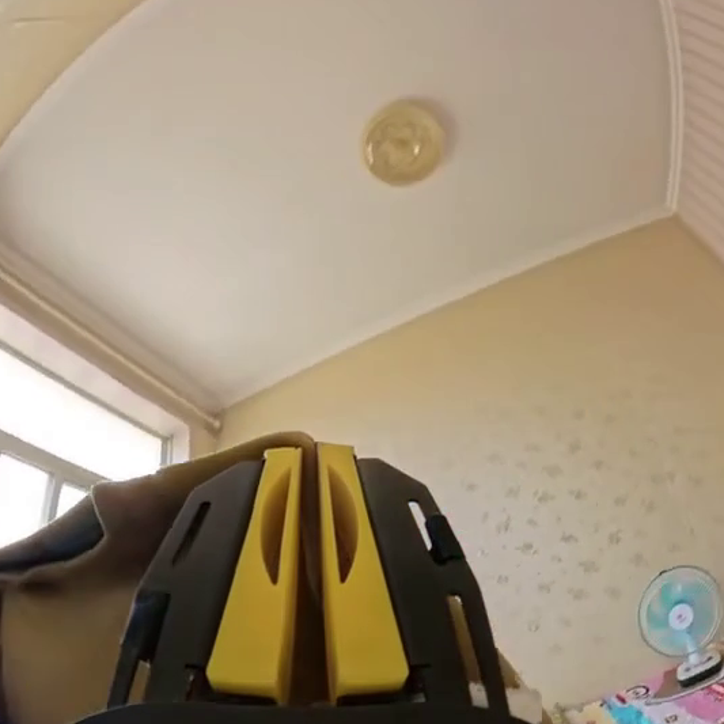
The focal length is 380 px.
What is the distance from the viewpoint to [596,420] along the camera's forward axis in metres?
2.119

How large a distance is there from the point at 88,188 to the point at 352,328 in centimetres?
219.5

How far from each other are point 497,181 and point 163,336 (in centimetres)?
272.1

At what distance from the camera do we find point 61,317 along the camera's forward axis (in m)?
2.132

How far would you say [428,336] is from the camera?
9.707 ft

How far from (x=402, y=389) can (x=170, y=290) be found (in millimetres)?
1835

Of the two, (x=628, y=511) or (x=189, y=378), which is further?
(x=189, y=378)

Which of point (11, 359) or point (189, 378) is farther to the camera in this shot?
point (189, 378)

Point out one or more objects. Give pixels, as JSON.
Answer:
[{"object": "small fan", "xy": [679, 618]}, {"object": "shirt", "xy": [59, 632]}]

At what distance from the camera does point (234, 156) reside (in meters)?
2.066

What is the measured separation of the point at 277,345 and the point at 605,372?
245.9cm

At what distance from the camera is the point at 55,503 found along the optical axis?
170.0 centimetres

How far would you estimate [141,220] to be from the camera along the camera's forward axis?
7.013ft

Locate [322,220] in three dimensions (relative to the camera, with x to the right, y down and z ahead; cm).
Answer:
(-23.6, -95.0, 250.9)

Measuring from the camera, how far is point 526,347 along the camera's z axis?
257.7cm

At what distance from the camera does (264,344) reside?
3.132 m

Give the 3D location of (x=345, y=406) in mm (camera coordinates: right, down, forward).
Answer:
(-121, 338, 2902)
